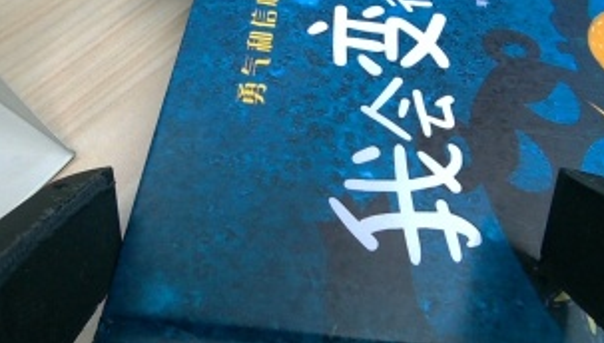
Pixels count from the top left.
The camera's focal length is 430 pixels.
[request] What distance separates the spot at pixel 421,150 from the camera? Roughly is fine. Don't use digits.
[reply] Ten centimetres.
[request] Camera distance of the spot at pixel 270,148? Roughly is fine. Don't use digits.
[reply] Nine centimetres.
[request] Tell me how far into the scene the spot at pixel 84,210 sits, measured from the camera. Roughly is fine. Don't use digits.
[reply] Seven centimetres.
